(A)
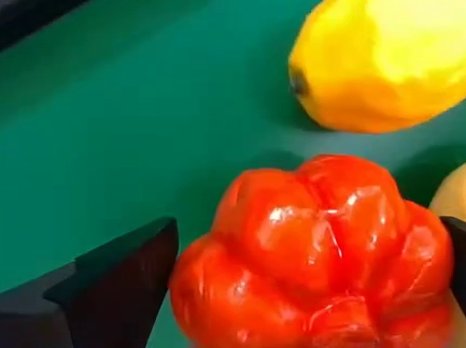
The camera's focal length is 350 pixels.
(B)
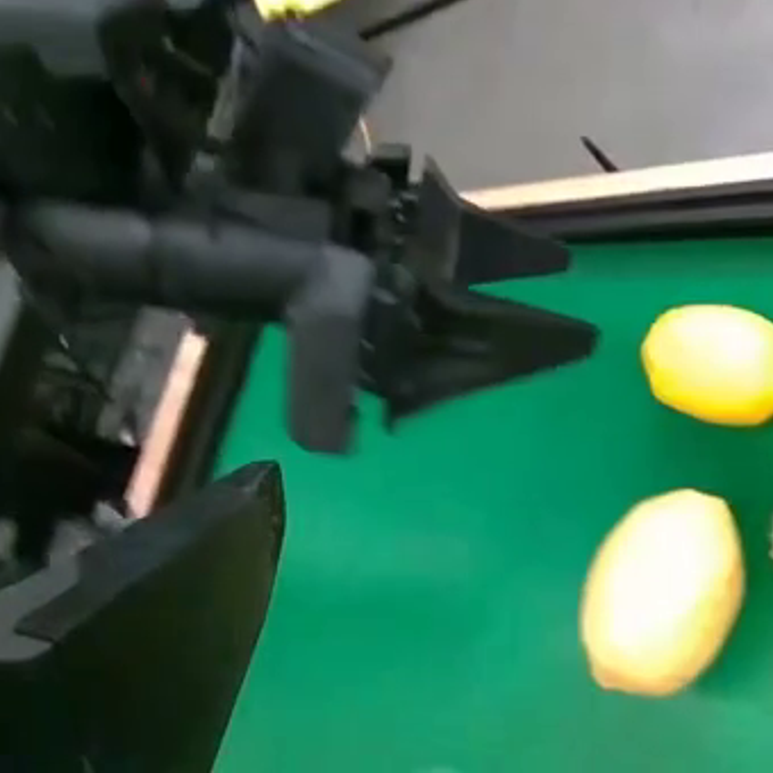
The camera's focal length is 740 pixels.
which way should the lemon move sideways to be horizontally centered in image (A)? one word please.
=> left
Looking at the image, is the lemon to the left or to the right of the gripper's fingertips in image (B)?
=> right
